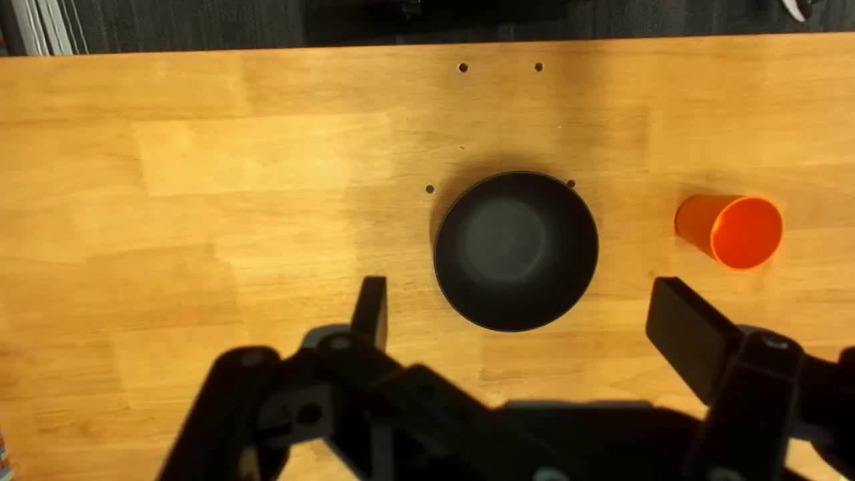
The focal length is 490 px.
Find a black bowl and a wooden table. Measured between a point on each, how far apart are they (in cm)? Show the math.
Black bowl: pixel (511, 251), depth ≈ 56.4 cm
Wooden table: pixel (200, 253), depth ≈ 55.2 cm
Difference in the image plane ≈ 35.2 cm
Depth difference = 56.4 - 55.2 = 1.2 cm
Distance = √(difference in the image plane² + depth difference²) = √(35.2² + 1.2²) = 35.2 cm
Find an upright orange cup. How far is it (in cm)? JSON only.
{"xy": [745, 232], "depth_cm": 55.4}
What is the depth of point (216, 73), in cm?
50.6
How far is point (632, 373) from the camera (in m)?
0.619
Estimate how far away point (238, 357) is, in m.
0.105
